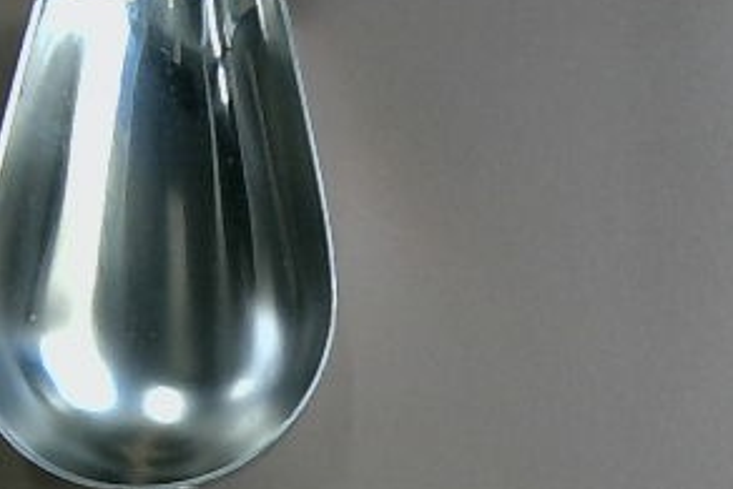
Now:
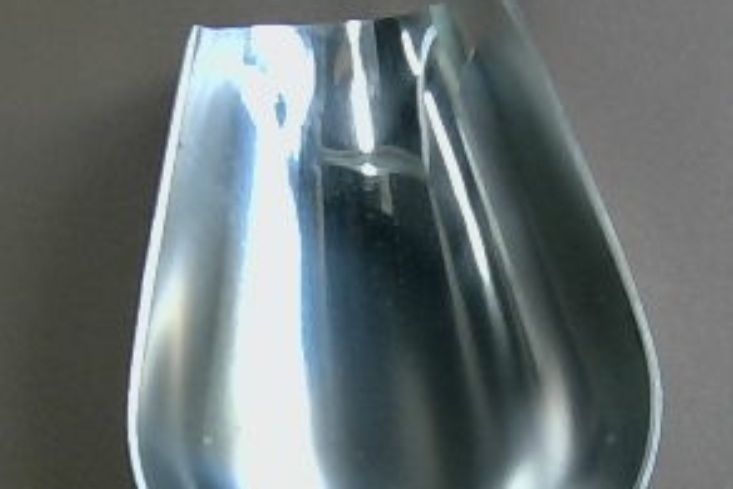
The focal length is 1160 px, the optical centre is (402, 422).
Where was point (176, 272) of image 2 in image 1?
[10, 191]
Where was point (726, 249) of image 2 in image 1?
[446, 205]
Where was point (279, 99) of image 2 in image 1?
[106, 52]
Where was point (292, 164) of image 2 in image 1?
[111, 103]
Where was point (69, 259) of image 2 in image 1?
out of view
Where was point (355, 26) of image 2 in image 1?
out of view
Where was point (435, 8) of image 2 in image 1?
out of view
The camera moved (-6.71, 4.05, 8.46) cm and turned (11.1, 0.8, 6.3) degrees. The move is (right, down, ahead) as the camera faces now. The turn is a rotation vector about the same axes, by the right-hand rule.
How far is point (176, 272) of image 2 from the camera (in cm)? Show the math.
Match in image 1: (10, 191)
Lens distortion: small
With the camera's turn undone = (10, 191) rotated by (-11.1, -0.8, -6.3) degrees = (-12, 462)
Parallax in y = 462 - 272 = 190 px
Pixels from centre = 462 - 422 = 40 px
Depth = (focal length · move down - pixels from centre · move ahead) / parallax = (1160 · 4.05 - 40 · 8.46) / 190 = (4698 - 338.4) / 190 = 4359.6 / 190 = 22.9 cm
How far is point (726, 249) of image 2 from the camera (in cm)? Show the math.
Match in image 1: (446, 205)
Lens distortion: small
With the camera's turn undone = (446, 205) rotated by (-11.1, -0.8, -6.3) degrees = (418, 429)
Parallax in x = 418 - 726 = -308 px
Pixels from centre = 418 - 402 = 16 px
Depth = (focal length · move right - pixels from centre · move ahead) / parallax = (1160 · (-6.71) - 16 · 8.46) / (-308) = (-7783.6 - 135.36) / (-308) = -7918.96 / (-308) = 25.7 cm
